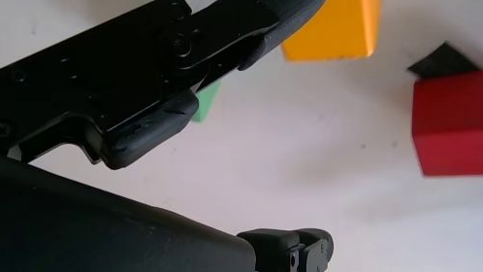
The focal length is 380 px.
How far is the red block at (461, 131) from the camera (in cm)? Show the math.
Actual span ≈ 6.1 cm
Opposite edges: (460, 75), (463, 175)
Span in pixels = sqrt((463 - 460)^2 + (175 - 75)^2) = 100 px
Depth = focal length * actual span / span in pixels = 380 * 6.1 / 100 = 23.2 cm
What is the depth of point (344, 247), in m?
0.477
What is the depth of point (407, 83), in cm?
25.4
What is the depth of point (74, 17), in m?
0.302
